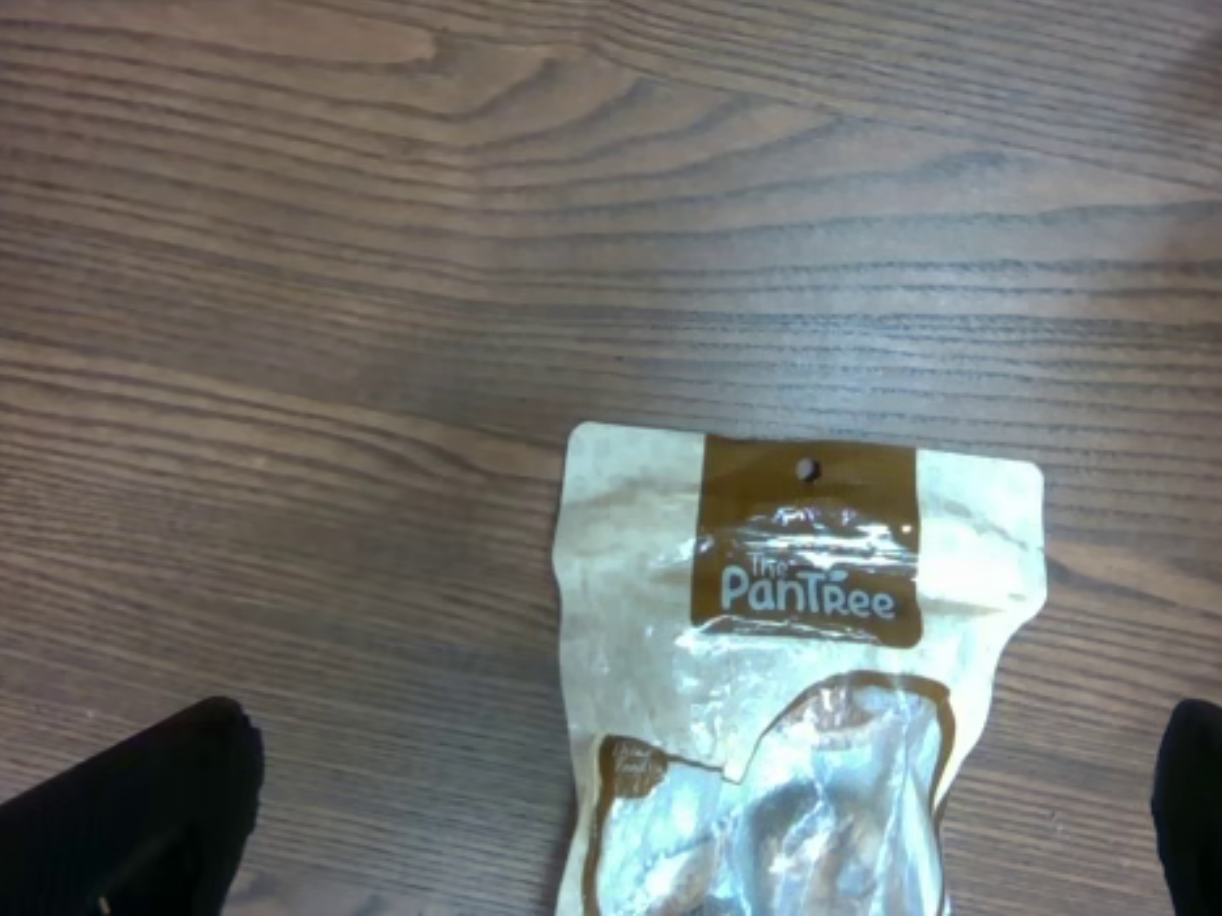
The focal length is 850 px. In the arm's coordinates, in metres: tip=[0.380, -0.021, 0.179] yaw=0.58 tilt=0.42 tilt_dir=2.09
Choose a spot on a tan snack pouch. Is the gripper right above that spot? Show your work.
Tan snack pouch: at (807, 577)
Going straight down, the gripper lands at: (679, 540)
Offset right in the picture: about 0.039 m
Offset up in the picture: about -0.011 m
Picture right, in the arm's axes = (cos(yaw), sin(yaw)) = (cos(0.58), sin(0.58)) = (0.836, 0.548)
Picture up, in the arm's axes = (-sin(yaw), cos(yaw)) = (-0.548, 0.836)
Move = offset right * picture right + offset up * picture up = 0.039 * (0.836, 0.548) + (-0.011) * (-0.548, 0.836) = (0.039, 0.012) m
New position = tip + move = (0.380, -0.021) + (0.039, 0.012) = (0.419, -0.009) m
Length of the move = sqrt(0.039^2 + 0.012^2) = 0.041 m
Lined up (within 0.02 m)? 0.041 >= 0.02, so no
